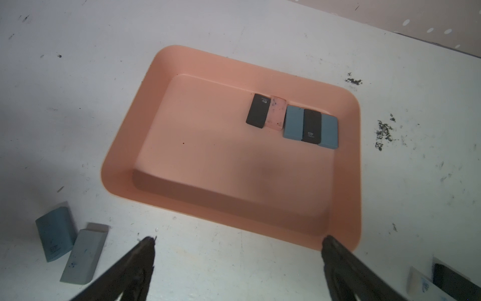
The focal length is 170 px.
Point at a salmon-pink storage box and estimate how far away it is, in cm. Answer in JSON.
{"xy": [189, 161], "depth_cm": 21.8}
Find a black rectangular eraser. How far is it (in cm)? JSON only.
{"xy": [261, 101], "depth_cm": 24.1}
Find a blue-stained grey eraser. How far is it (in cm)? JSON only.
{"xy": [57, 234], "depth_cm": 17.5}
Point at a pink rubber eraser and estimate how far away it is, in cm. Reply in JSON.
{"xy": [276, 114], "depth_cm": 23.6}
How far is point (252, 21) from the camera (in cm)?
30.6
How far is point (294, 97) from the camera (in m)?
0.249
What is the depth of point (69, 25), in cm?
27.2
